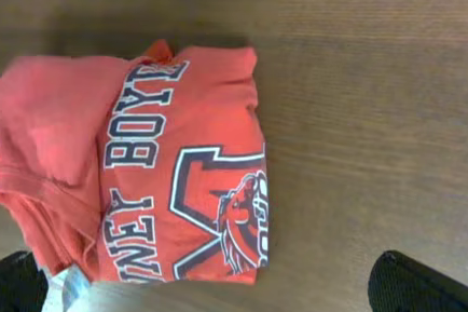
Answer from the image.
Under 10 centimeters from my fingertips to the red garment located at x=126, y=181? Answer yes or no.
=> No
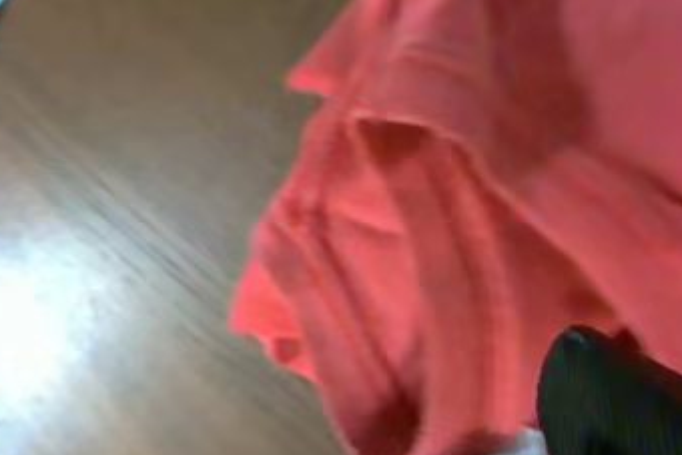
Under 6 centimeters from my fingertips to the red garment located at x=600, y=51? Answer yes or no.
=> No
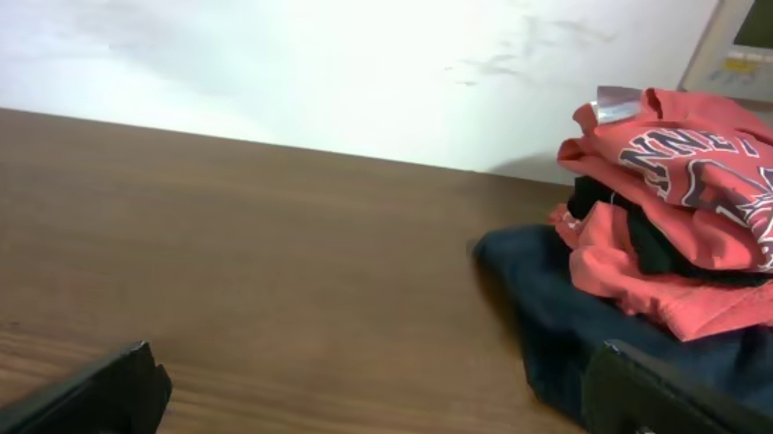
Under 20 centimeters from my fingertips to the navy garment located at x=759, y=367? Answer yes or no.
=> No
